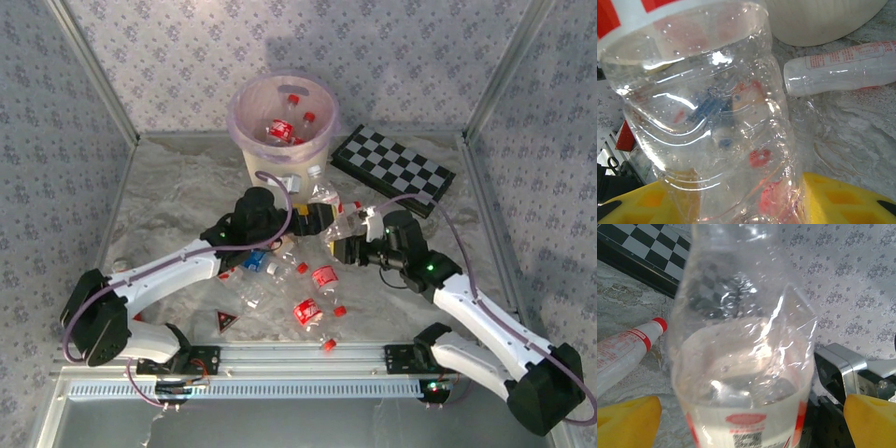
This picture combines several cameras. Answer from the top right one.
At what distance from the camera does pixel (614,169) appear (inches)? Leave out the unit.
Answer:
20
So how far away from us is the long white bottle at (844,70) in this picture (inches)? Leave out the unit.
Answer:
9
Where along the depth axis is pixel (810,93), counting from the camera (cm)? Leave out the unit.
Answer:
25
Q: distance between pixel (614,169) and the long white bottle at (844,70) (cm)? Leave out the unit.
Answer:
61
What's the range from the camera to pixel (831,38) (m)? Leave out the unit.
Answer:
0.29
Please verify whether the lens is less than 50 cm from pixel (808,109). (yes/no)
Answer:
yes
